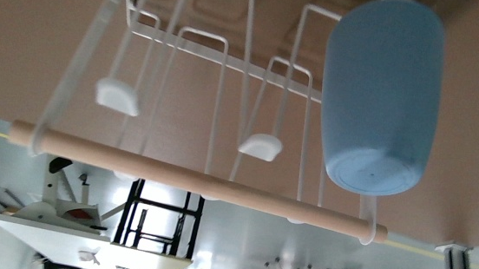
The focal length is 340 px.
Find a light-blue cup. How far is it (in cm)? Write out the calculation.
Pixel: (379, 100)
Edge pixels: (322, 92), (439, 102)
Size in the image = √((439 - 322)² + (102 - 92)²) = 117 px
Physical size ≈ 6.8 cm
Depth = focal length · physical size / size in the image = 340 · 6.8 / 117 = 19.8 cm
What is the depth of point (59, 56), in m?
0.375
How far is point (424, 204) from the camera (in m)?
0.584
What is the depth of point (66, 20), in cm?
32.2
